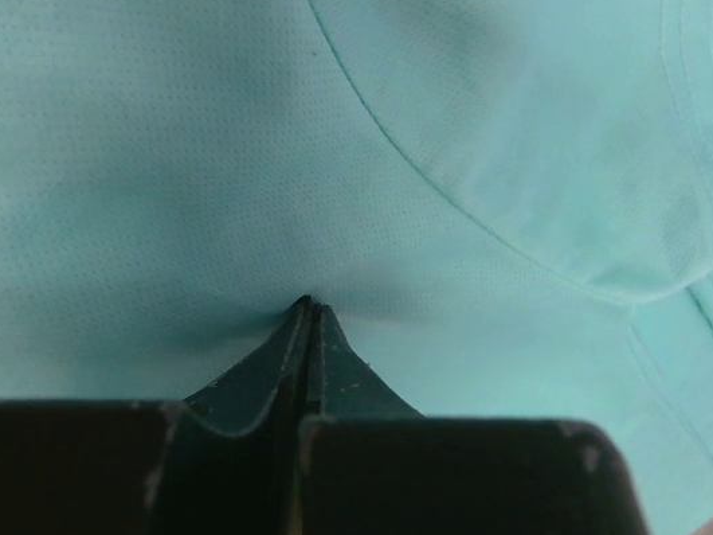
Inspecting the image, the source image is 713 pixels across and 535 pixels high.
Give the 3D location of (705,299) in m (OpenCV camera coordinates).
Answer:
(0.177, 0.016, 0.273)

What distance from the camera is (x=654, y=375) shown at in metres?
0.283

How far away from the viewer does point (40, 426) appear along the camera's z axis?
0.107 feet

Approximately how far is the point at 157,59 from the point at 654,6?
155mm

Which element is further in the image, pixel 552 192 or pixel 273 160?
pixel 552 192

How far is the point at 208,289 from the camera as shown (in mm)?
128

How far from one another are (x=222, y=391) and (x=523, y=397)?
6.68 inches

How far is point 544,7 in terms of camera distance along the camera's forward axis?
0.146 meters

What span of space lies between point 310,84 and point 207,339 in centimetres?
6.9

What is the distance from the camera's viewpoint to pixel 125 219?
11.3cm

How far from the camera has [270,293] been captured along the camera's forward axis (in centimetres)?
13.8

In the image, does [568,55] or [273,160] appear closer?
[273,160]

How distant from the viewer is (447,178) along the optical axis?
0.151m

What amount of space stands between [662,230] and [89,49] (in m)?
0.210

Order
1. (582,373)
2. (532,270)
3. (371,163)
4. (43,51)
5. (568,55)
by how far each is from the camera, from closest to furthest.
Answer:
(43,51) → (371,163) → (568,55) → (532,270) → (582,373)

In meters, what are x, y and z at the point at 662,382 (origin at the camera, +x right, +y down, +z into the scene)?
(0.166, 0.062, 0.291)

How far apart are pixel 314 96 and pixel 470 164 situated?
0.053 meters

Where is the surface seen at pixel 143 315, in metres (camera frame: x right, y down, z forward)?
(-0.051, 0.011, 0.123)

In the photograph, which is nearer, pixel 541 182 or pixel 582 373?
pixel 541 182

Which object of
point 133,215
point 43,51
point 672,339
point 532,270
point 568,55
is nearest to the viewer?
point 43,51

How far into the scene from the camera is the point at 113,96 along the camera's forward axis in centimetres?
10.2

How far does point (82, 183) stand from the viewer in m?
0.106
